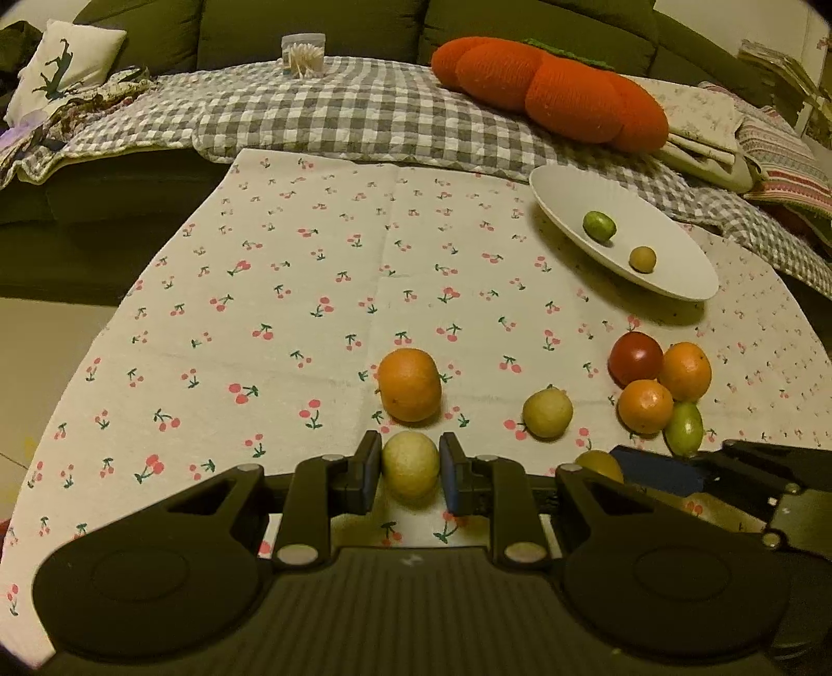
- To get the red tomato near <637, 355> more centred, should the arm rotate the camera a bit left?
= no
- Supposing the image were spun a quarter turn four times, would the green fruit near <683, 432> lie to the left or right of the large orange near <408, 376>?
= right
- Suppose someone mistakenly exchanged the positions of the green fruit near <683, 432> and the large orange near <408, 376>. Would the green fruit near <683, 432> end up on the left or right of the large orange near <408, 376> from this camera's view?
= left
